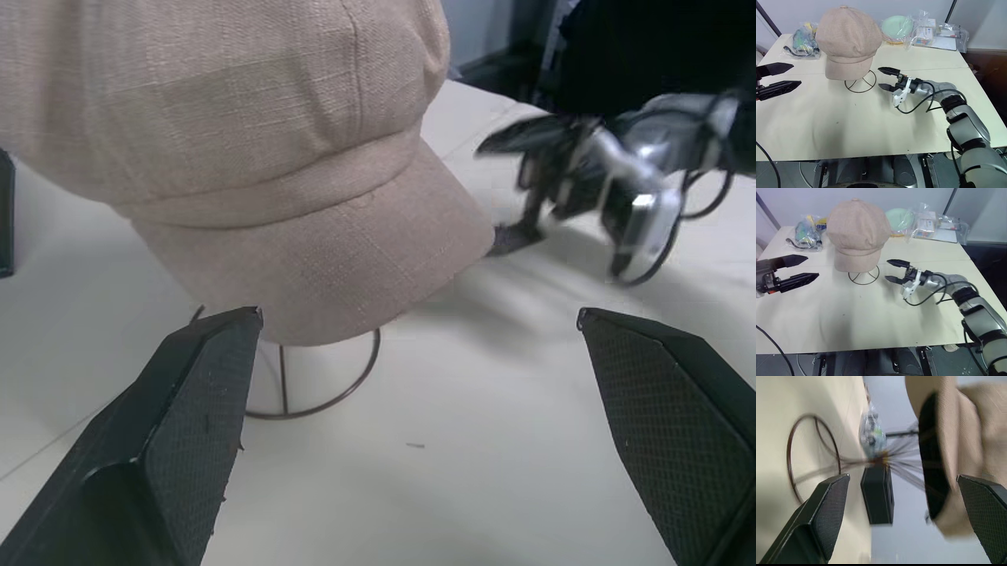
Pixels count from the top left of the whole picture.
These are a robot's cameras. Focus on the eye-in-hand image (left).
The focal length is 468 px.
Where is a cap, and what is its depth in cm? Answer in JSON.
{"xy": [260, 153], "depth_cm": 15.4}
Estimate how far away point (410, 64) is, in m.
0.161
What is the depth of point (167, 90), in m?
0.136
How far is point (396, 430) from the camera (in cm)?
31.1
